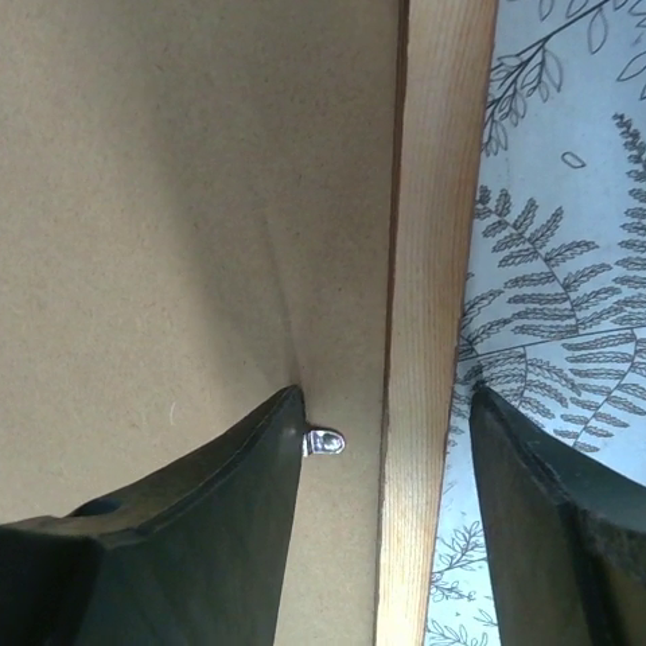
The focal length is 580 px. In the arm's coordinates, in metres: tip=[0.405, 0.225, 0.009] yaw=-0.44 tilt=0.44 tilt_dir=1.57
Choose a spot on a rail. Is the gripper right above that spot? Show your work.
Rail: at (438, 202)
Where the gripper would land: (386, 399)
Gap right in the image ≈ 0.011 m
Gap up in the image ≈ 0.051 m
Image right, in the arm's axes = (cos(yaw), sin(yaw)) = (cos(-0.44), sin(-0.44)) = (0.905, -0.426)
Image up, in the arm's axes = (-sin(yaw), cos(yaw)) = (0.426, 0.905)
Move = gap right × image right + gap up × image up = 0.011 × (0.905, -0.426) + 0.051 × (0.426, 0.905) = (0.032, 0.041) m
Target = tip + move = (0.405, 0.225) + (0.032, 0.041) = (0.437, 0.266) m
Length of the move = √(0.032² + 0.041²) = 0.052 m
Lined up (within 0.02 m)? 0.052 ≥ 0.02, so no
